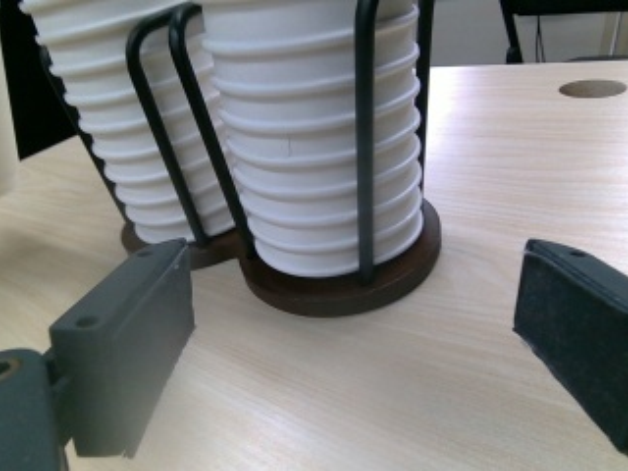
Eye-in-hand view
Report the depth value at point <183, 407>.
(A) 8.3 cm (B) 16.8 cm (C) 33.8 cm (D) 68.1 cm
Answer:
B
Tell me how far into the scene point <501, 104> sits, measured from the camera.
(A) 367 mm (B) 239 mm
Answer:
A
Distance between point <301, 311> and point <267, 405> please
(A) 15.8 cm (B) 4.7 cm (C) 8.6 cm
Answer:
B
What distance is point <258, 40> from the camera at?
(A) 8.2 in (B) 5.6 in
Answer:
B
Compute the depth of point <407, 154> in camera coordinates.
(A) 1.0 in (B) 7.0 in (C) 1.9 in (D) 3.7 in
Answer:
B
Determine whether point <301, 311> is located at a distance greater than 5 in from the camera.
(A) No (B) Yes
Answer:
B
